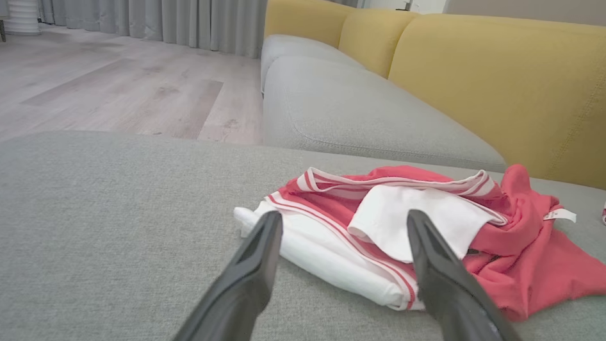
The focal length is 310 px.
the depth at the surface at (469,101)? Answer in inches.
I'd estimate 37.6 in.
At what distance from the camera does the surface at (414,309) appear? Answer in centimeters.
About 19.4 cm from the camera.
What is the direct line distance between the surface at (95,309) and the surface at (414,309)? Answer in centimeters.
I'd say 19.0 cm.
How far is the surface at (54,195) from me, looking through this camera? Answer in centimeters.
It's about 27.2 cm away.
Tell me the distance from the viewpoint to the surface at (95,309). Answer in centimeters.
17.8 cm.
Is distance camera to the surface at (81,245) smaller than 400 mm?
Yes
